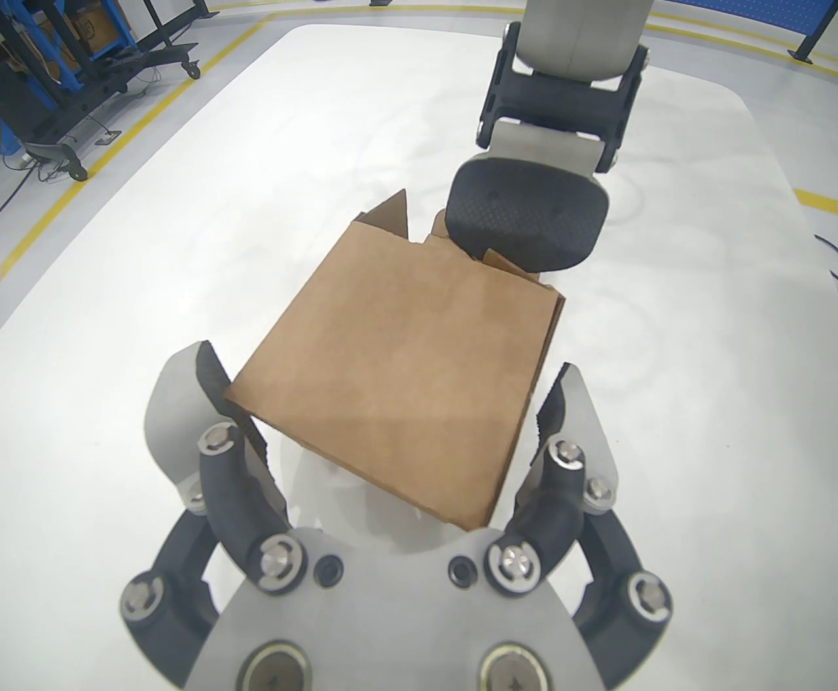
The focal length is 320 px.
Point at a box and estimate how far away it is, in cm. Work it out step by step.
Location: (437, 339)
Edges: (303, 286), (521, 421)
Size in pixels = √((521 - 303)² + (421 - 286)²) = 256 px
Actual size ≈ 8.2 cm
Distance from the camera = focal length × actual size / size in pixels = 320 × 8.2 / 256 = 10.2 cm
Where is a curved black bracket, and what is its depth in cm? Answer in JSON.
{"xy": [170, 637], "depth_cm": 5.5}
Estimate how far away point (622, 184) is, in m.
0.249
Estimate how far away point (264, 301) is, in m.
0.205
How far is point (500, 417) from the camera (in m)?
0.095
